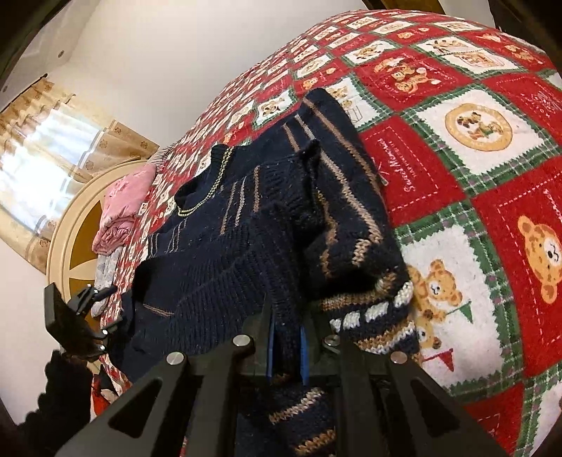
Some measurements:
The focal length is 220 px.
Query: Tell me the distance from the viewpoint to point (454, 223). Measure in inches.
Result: around 3.3 inches
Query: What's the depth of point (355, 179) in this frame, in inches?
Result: around 4.5 inches
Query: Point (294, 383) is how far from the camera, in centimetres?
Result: around 8.8 centimetres
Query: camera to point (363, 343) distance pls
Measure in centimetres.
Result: around 8.5 centimetres
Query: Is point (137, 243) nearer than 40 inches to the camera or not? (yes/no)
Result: yes
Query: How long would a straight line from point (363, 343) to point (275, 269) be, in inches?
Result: around 2.1 inches
